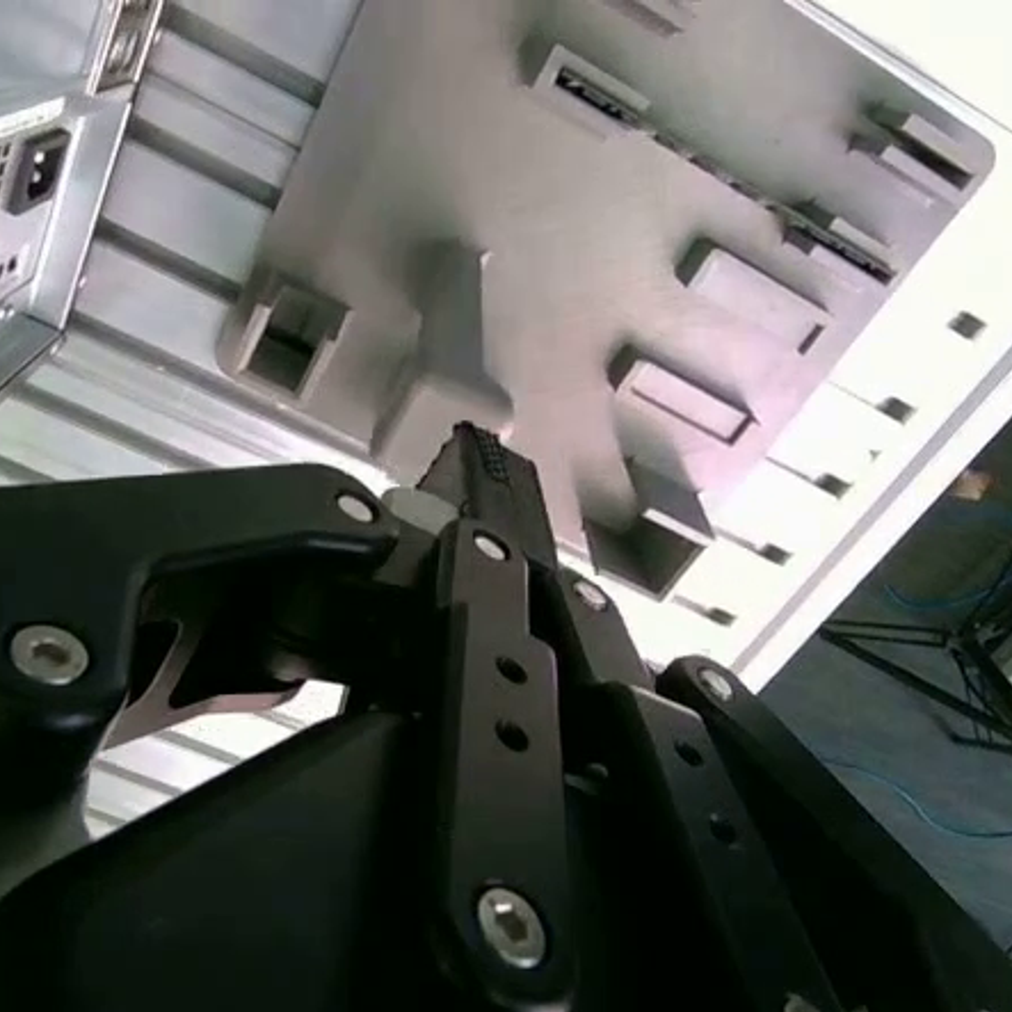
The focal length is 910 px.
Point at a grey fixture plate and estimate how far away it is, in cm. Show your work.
Pixel: (435, 147)
Endpoints: (322, 102), (841, 351)
Size in pixels = sqrt((841 - 322)^2 + (351 - 102)^2) = 576 px
True size: about 21.3 cm
Distance from the camera = focal length * true size / size in pixels = 910 * 21.3 / 576 = 33.7 cm
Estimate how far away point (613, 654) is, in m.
0.118
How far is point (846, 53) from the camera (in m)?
0.294
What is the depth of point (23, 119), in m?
0.227
